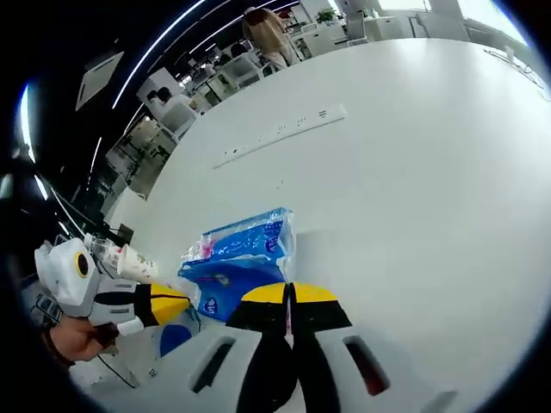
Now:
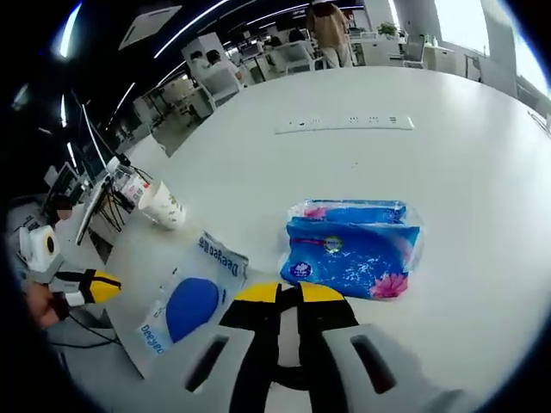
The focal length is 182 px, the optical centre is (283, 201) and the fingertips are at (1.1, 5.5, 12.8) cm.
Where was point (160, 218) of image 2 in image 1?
[137, 278]
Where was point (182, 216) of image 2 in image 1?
[154, 270]
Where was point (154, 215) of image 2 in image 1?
[131, 276]
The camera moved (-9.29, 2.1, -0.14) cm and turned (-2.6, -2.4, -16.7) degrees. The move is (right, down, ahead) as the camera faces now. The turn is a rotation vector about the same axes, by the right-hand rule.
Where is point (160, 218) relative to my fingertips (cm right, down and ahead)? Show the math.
Same point in image 1: (137, 278)
Lens distortion: too large to triangulate
Depth by eye ~ 26.7 cm
Right of the camera ~ -21.8 cm
Down from the camera ~ 3.2 cm
Offset = (right, down, depth) - fingertips = (-21.8, 3.2, 26.7) - (1.1, 5.5, 12.8) = (-22.9, -2.3, 13.9) cm
Between the fingers? no
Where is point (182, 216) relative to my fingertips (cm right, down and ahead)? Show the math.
Same point in image 1: (154, 270)
Lens distortion: too large to triangulate
Depth by eye ~ 30.2 cm
Right of the camera ~ -19.0 cm
Down from the camera ~ 2.9 cm
Offset = (right, down, depth) - fingertips = (-19.0, 2.9, 30.2) - (1.1, 5.5, 12.8) = (-20.1, -2.6, 17.4) cm
Between the fingers? no
